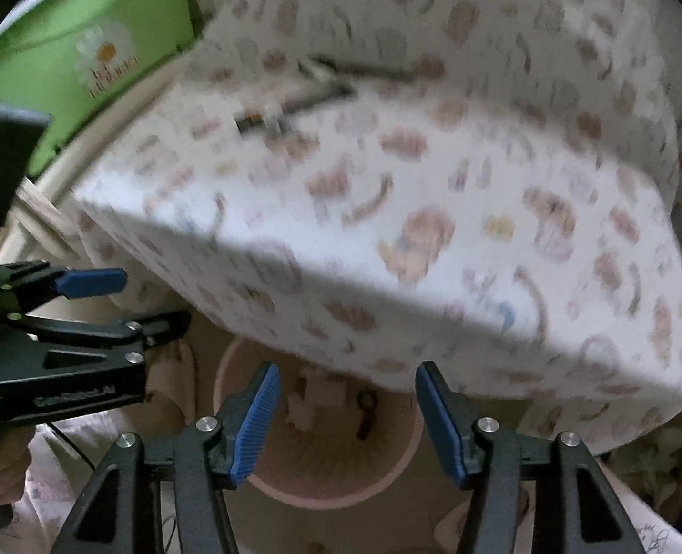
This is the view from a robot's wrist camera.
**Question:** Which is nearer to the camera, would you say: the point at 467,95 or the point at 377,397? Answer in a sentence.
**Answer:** Of the point at 467,95 and the point at 377,397, the lower depth value goes to the point at 467,95.

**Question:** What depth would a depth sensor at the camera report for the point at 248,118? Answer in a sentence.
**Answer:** The point at 248,118 appears at a camera distance of 20 cm.

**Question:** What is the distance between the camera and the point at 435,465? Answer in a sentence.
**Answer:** The point at 435,465 appears at a camera distance of 42 cm.

